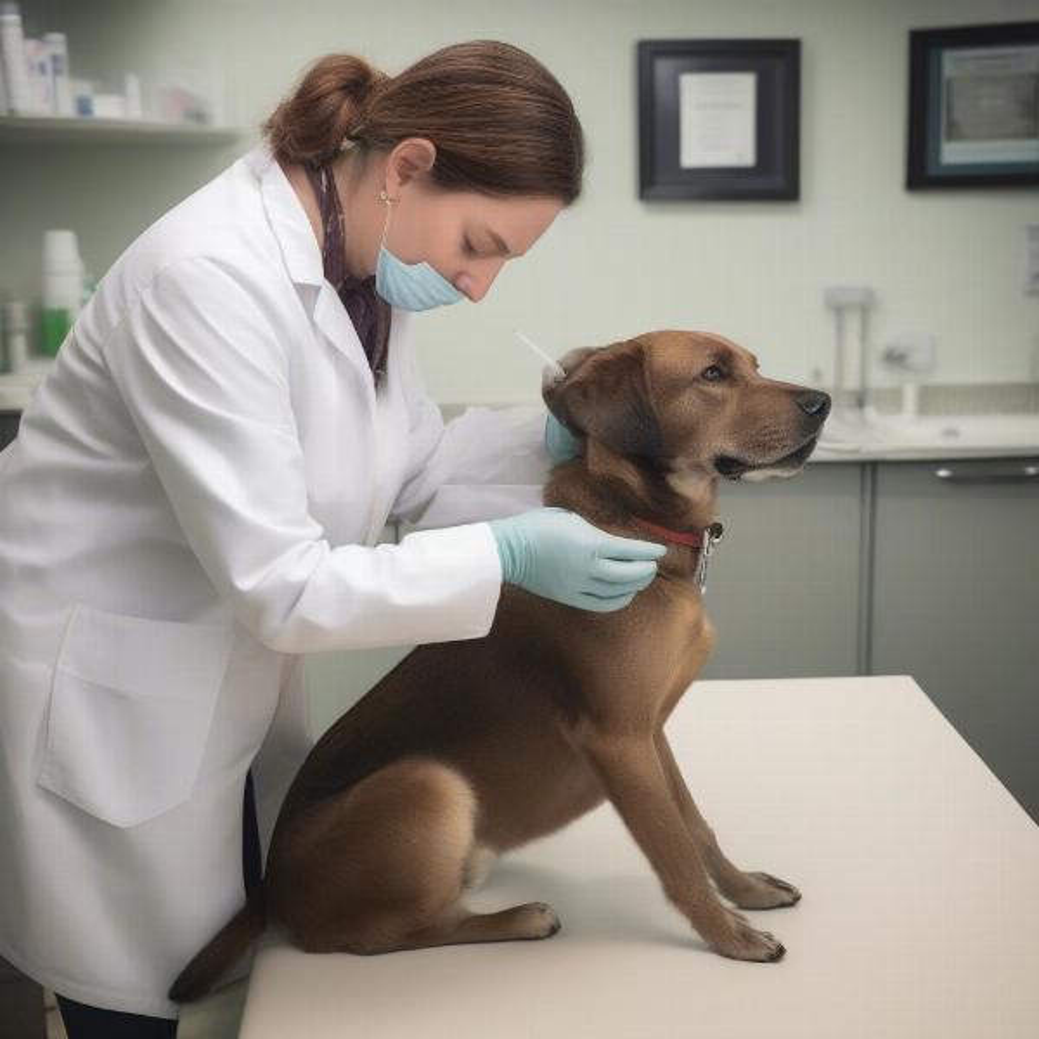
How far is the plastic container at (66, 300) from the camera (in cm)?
306.8
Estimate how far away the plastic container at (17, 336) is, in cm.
308.4
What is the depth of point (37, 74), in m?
2.908
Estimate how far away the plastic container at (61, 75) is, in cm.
292.2
